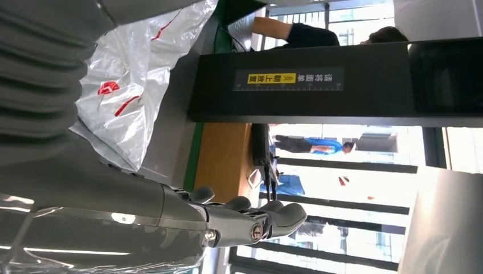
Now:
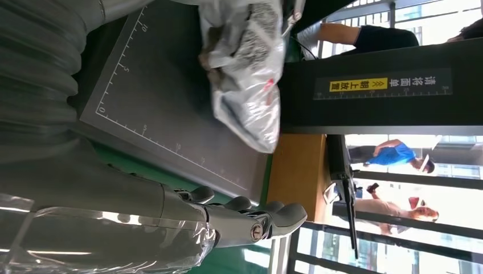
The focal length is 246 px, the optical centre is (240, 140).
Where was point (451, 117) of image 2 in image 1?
[342, 109]
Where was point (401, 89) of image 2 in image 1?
[306, 84]
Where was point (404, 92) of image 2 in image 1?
[308, 87]
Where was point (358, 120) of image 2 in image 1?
[270, 110]
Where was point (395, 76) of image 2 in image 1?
[302, 72]
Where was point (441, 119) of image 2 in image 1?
[335, 111]
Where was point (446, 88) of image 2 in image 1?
[339, 85]
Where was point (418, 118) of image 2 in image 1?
[318, 110]
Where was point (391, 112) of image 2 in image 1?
[297, 104]
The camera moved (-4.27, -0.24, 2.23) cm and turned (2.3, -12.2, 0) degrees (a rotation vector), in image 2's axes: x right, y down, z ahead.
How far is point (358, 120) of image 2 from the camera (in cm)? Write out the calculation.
Same point in image 1: (270, 110)
Lens distortion: small
Without the rotation = (270, 110) rotated by (-2.3, 12.2, 0) degrees = (325, 119)
Disparity in x = 325 - 358 = -33 px
Pixels from centre = 325 - 240 = 85 px
Depth = (focal length * move right - pixels from centre * move ahead) / disparity = (246 * (-4.27) - 85 * 2.23) / (-33) = (-1050.42 - 189.55) / (-33) = -1239.97 / (-33) = 37.6 cm
